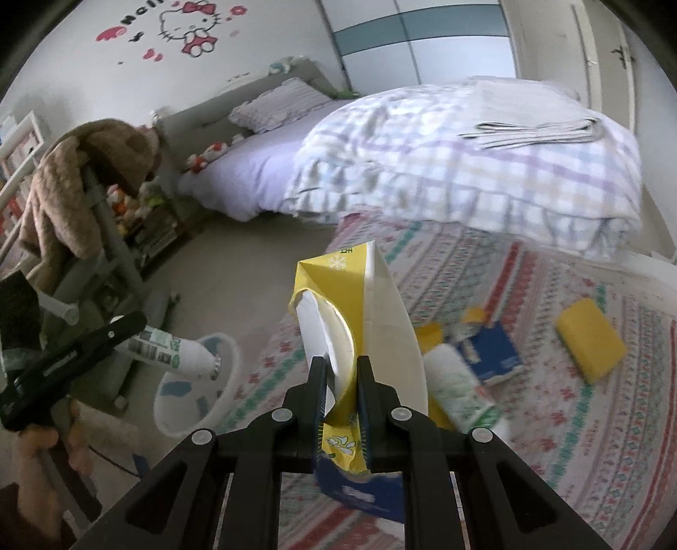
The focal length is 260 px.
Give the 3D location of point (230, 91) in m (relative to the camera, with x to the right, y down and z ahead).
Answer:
(-0.750, -1.309, 1.408)

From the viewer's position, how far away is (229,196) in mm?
1046

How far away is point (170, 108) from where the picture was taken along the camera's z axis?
1262 mm

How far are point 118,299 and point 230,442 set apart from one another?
1.781 metres

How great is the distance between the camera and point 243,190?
0.915 metres

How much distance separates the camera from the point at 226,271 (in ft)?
3.577

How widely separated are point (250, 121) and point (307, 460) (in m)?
1.779

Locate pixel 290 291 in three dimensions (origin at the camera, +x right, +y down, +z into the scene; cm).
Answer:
(-16.0, 5.3, 87.1)

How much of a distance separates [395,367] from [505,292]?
0.778ft

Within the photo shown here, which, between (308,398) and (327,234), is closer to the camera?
(308,398)

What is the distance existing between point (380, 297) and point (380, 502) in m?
0.150

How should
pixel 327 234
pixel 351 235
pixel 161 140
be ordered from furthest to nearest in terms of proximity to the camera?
pixel 161 140 → pixel 327 234 → pixel 351 235

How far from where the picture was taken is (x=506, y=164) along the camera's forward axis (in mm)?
272

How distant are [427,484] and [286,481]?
0.222 meters

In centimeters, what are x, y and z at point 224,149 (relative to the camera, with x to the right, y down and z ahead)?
(-58.2, -65.5, 115.8)

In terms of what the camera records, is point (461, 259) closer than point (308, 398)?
No

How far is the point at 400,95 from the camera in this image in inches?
19.02

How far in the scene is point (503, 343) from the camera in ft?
0.693

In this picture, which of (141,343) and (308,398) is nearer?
(308,398)

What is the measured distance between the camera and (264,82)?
153.3 cm

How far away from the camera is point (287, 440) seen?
65 mm

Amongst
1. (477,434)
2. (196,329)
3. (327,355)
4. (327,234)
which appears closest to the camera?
(477,434)

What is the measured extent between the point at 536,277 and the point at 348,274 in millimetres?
287
